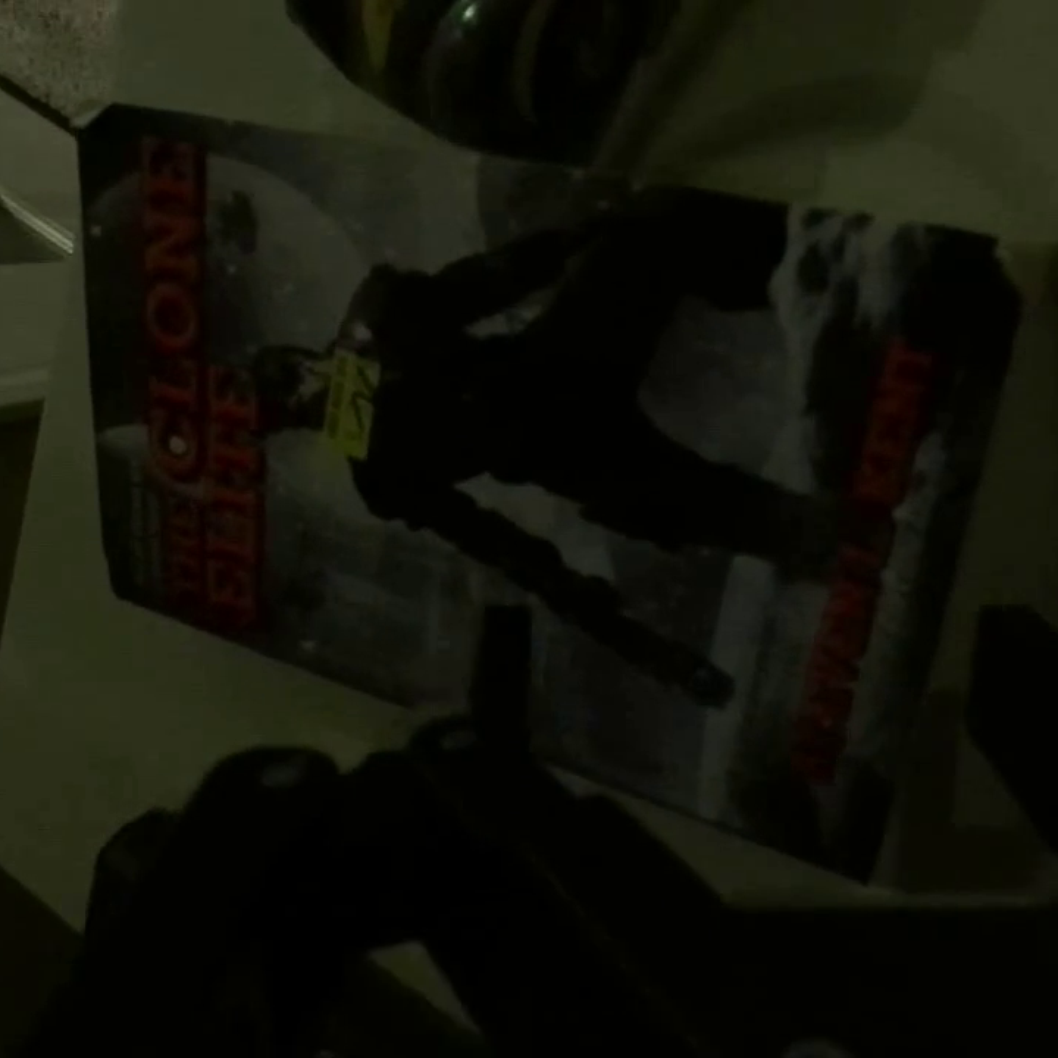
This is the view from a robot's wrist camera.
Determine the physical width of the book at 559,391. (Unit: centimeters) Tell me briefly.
10.3cm or so.
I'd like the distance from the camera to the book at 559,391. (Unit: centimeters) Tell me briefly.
It's about 17.9cm away.
